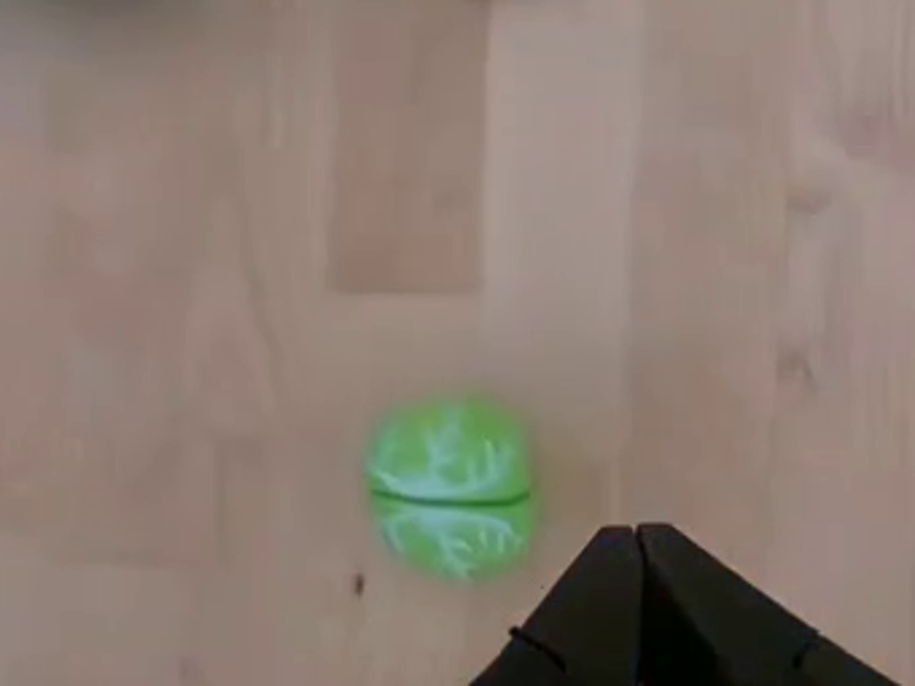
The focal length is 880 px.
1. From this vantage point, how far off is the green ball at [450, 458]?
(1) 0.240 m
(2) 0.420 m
1
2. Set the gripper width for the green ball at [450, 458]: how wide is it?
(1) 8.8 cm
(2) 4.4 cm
2
